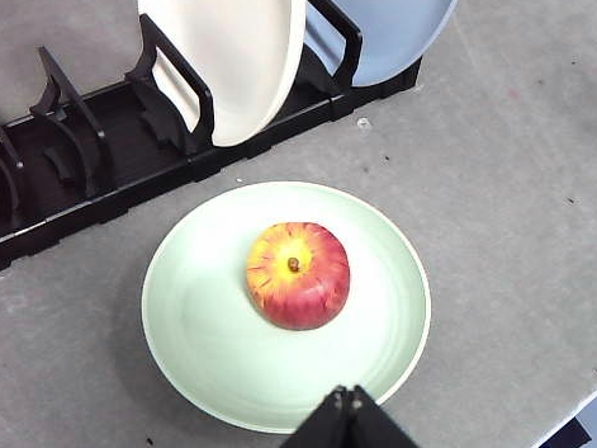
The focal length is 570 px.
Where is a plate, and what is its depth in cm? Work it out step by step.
Position in the image: (257, 376)
Opposite edges: (150, 347), (419, 259)
Span in the image = √((419 − 150)² + (347 − 259)²) = 283 px
True span ≈ 19.9 cm
Distance from the camera = focal length × true span ÷ span in the image = 570 × 19.9 ÷ 283 = 40.1 cm
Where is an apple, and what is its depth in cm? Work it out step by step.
Position in the image: (297, 268)
Opposite edges: (297, 222), (297, 329)
Span in the image = 329 − 222 = 107 px
True span ≈ 7.1 cm
Distance from the camera = focal length × true span ÷ span in the image = 570 × 7.1 ÷ 107 = 37.8 cm
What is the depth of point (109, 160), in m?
0.415
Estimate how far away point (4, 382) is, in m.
0.379
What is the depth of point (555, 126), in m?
0.551
